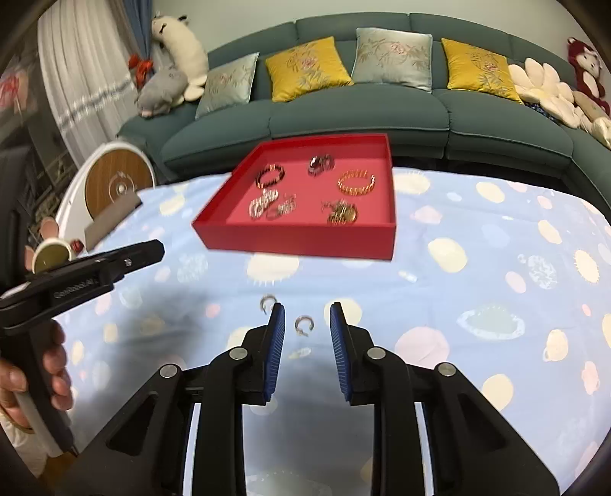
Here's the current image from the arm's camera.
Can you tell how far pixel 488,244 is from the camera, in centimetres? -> 21.7 centimetres, roughly.
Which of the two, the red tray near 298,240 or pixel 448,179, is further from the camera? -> Farther: pixel 448,179
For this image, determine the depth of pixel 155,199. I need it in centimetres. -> Close to 48.1 centimetres.
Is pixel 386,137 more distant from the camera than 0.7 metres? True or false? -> false
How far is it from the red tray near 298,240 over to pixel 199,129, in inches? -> Just about 43.1 inches.
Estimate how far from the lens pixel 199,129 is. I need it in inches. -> It's about 39.4 inches away.
